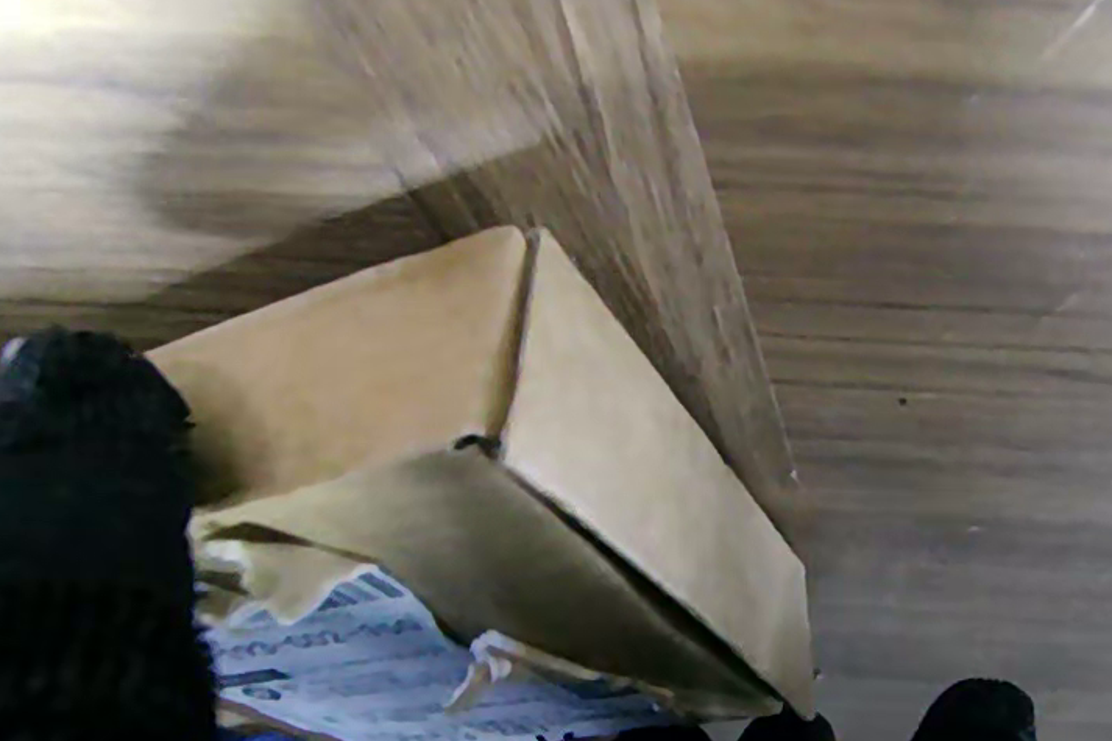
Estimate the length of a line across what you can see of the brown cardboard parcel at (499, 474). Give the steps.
Physical size ≈ 4.7 cm
Opposite edges: (449, 630), (569, 260)
Apparent size = √((569 - 449)² + (630 - 260)²) = 389 px
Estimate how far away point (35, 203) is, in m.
0.113
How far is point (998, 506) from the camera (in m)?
0.154
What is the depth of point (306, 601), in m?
0.093
